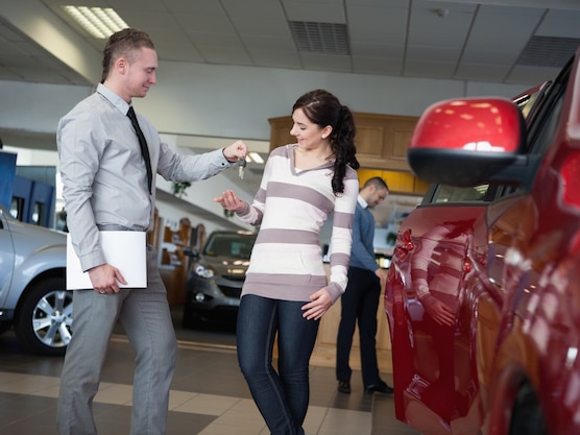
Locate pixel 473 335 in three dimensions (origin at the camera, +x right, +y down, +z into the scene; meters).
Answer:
(0.40, 0.26, 2.03)

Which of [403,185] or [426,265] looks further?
[403,185]

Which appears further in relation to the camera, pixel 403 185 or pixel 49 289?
pixel 403 185

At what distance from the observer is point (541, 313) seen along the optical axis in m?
1.28

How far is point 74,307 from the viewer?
323cm

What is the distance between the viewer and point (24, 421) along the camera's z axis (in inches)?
188

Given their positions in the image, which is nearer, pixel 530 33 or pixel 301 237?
pixel 301 237

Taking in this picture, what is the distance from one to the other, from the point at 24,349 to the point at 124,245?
553cm

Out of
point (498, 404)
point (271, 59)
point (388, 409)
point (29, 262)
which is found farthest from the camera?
point (271, 59)

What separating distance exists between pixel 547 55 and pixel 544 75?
92cm

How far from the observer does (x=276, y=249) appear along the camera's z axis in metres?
3.25

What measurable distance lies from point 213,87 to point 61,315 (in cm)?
500

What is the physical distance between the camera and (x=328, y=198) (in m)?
3.35

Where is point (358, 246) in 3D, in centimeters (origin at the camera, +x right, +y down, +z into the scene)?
(54, 23, 732)

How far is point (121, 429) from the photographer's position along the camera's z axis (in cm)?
476

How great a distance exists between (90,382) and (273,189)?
3.04ft

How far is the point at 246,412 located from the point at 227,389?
1.13m

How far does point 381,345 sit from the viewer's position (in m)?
9.85

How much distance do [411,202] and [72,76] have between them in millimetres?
14063

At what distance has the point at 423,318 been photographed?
9.02ft

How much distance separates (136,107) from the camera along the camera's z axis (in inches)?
484

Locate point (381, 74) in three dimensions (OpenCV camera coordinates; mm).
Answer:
(1178, -1844, 11976)

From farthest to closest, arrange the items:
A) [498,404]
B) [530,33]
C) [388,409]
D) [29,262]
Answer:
[530,33]
[29,262]
[388,409]
[498,404]
